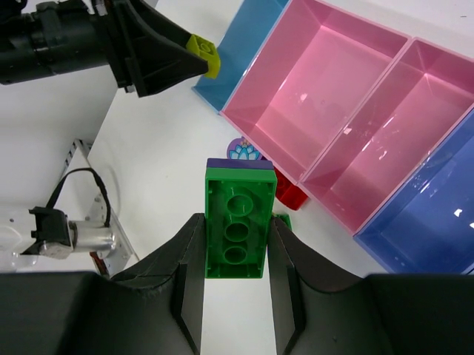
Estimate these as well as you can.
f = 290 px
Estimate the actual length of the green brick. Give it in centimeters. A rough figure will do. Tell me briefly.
6 cm.
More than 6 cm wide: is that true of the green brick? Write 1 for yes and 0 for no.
0
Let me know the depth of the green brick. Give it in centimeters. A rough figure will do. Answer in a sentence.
That's 13 cm.
